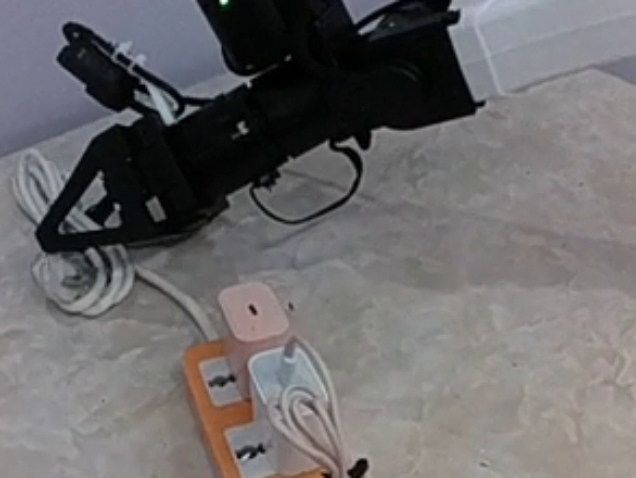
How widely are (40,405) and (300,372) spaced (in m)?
0.18

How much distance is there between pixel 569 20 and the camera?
36.8 cm

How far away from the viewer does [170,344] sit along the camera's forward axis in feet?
1.50

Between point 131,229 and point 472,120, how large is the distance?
1.194 feet

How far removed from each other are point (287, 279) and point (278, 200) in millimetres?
92

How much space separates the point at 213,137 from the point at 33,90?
0.957 ft

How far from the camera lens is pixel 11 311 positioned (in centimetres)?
47.7

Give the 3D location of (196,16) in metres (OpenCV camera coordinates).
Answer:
(-0.122, -0.219, 0.733)

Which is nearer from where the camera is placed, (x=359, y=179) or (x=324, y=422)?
(x=324, y=422)

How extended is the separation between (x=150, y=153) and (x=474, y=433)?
23.9 cm

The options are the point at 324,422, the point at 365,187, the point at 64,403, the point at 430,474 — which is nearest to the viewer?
the point at 324,422

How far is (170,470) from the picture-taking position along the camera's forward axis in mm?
382

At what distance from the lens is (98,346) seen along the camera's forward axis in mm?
452

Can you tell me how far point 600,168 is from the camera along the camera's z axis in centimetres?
61.5

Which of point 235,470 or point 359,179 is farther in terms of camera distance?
point 359,179

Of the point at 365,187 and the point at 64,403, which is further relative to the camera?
the point at 365,187

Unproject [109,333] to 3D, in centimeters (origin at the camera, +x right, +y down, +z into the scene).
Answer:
(-12.9, 5.9, 46.3)

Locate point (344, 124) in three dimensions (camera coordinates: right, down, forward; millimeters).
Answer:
(15, -65, 438)

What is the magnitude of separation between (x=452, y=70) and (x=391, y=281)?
15.9 centimetres

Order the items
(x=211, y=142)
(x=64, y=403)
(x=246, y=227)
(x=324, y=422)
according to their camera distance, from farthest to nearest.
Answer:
(x=246, y=227)
(x=211, y=142)
(x=64, y=403)
(x=324, y=422)

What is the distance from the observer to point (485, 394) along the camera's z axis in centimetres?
42.2

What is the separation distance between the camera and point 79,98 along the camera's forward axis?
2.245 ft

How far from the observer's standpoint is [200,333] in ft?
1.53
